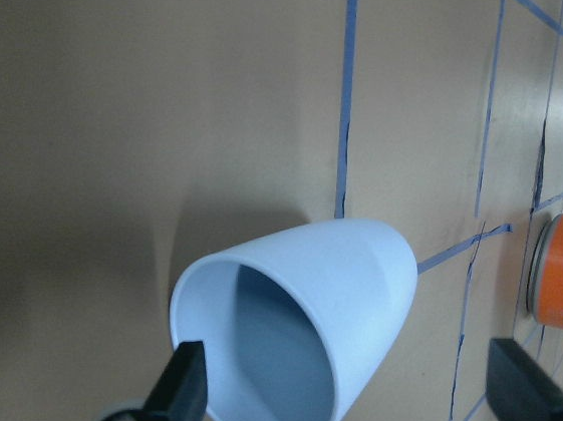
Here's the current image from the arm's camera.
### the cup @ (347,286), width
74 mm

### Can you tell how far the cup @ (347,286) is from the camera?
170 mm

